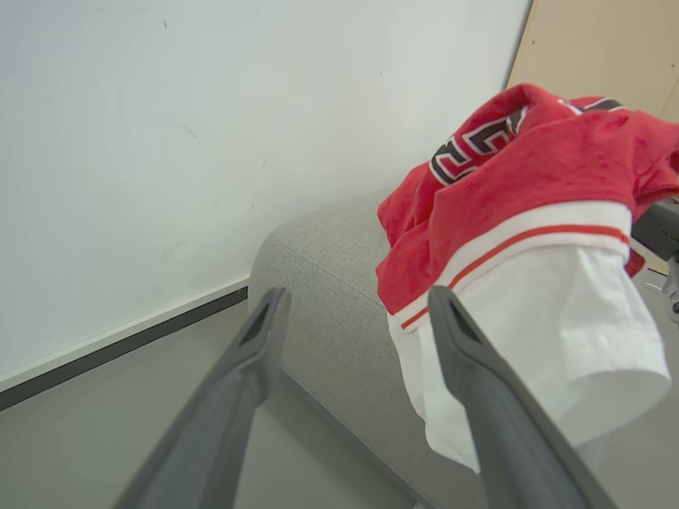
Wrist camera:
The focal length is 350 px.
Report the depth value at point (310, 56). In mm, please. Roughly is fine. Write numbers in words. seven hundred sixty-eight millimetres
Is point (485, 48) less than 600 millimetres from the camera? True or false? false
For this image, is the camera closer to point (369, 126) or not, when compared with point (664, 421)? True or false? false
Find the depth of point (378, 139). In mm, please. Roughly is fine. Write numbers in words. one thousand seventy millimetres
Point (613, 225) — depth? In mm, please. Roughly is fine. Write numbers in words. one hundred twenty millimetres
